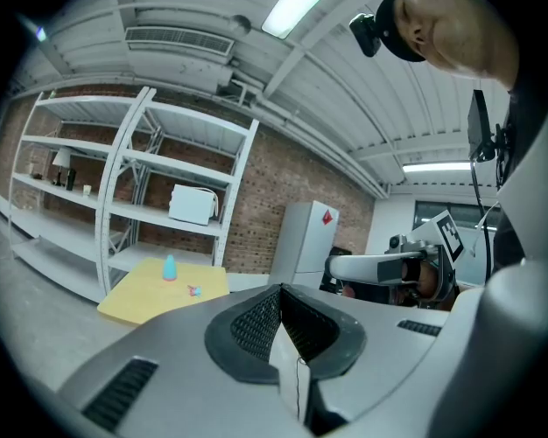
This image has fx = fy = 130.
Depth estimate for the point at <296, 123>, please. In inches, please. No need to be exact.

65 inches

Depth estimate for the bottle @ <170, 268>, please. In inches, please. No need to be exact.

24 inches

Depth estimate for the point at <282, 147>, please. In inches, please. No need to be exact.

75 inches

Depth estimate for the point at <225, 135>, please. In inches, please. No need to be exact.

44 inches

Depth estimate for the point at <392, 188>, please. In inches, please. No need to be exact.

114 inches

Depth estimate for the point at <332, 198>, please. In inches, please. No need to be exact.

97 inches

